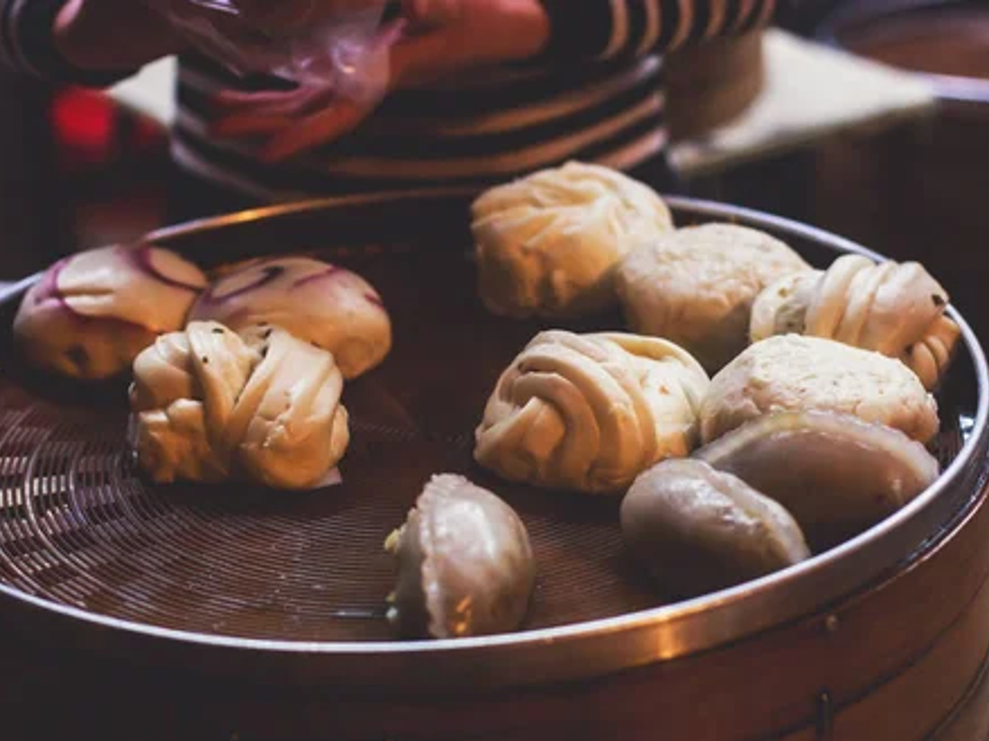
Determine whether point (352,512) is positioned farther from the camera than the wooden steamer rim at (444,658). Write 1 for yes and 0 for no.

1

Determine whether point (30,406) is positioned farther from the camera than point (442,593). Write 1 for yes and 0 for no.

1

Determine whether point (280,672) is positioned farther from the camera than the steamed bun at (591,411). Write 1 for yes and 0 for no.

0

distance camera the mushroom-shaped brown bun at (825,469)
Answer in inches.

38.2 in

